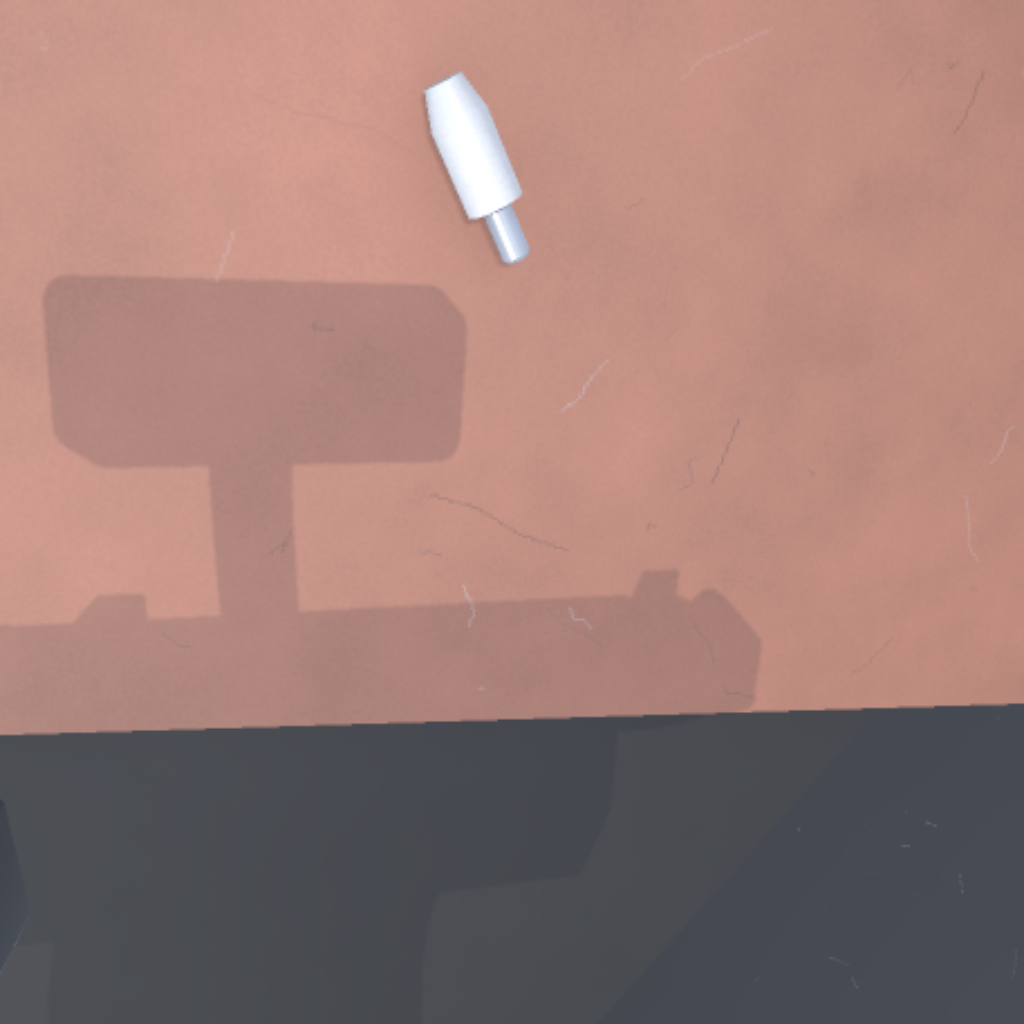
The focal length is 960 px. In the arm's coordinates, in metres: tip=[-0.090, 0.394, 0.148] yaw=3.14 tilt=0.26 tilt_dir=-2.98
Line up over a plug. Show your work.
Plug: pixel (476, 160)
Spot straight below the gripper: (351, 486)
Error right in the image ≈ 0.023 m
Error up in the image ≈ 0.063 m
Image right, in the arm's axes = (cos(yaw), sin(yaw)) = (cos(3.14), sin(3.14)) = (-1.000, 0.002)
Image up, in the arm's axes = (-sin(yaw), cos(yaw)) = (-0.002, -1.000)
Move = error right * image right + error up * image up = 0.023 * (-1.000, 0.002) + 0.063 * (-0.002, -1.000) = (-0.023, -0.063) m
Goal = tip + move = (-0.090, 0.394) + (-0.023, -0.063) = (-0.113, 0.331) m
Distance to move = sqrt((-0.023)^2 + (-0.063)^2) = 0.067 m
Lined up to begin with (within 0.02 m)? 0.067 >= 0.02, so no
